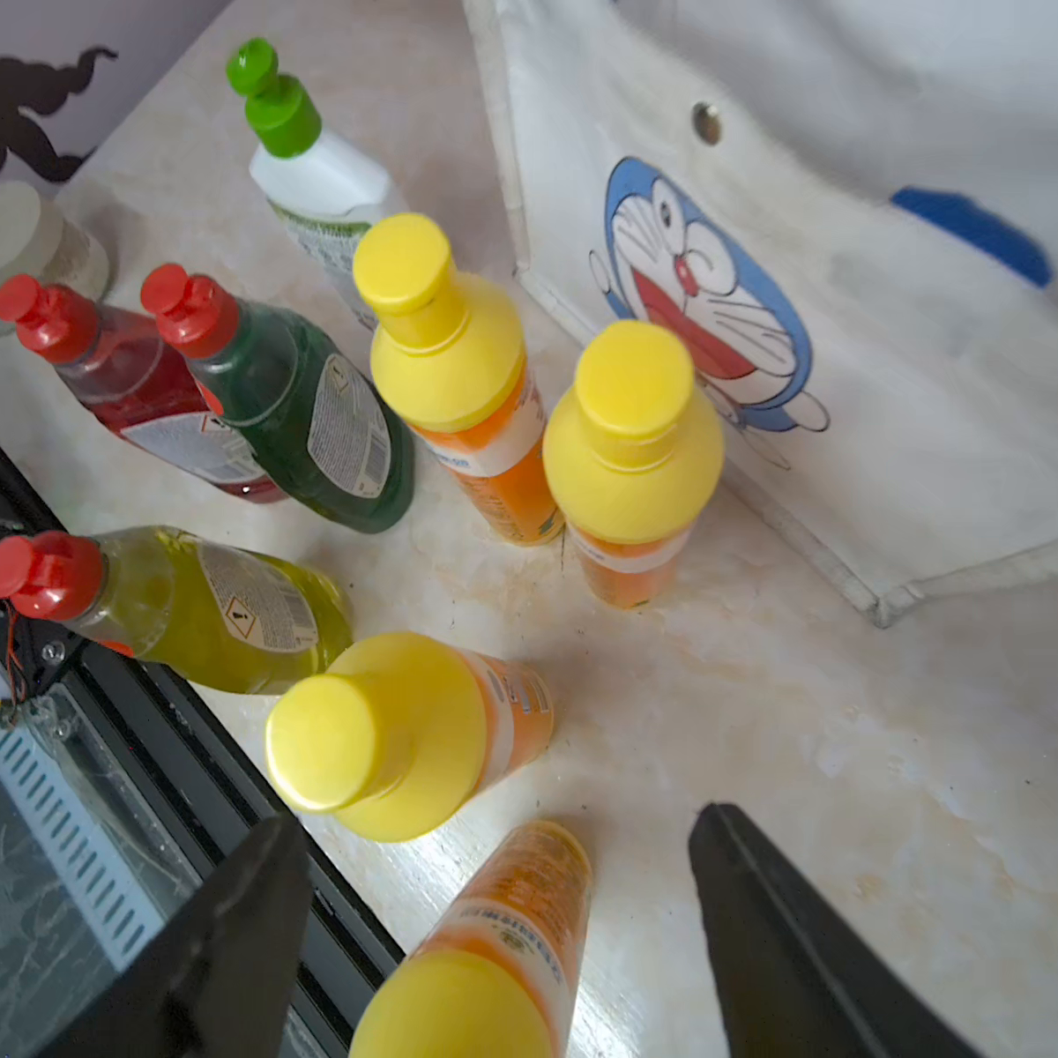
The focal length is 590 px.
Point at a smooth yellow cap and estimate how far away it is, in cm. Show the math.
Position in the image: (453, 1008)
Edge pixels: (369, 1004), (533, 1004)
Size in the image = 533 - 369 = 164 px
Actual size: about 4.2 cm
Distance = focal length * actual size / size in the image = 590 * 4.2 / 164 = 15.1 cm
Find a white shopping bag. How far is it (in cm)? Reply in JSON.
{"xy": [958, 446], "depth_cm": 19.6}
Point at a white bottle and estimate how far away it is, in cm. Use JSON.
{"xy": [330, 189], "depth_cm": 29.8}
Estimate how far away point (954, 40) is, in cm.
23.4
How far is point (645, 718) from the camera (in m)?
0.34
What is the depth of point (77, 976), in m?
0.37
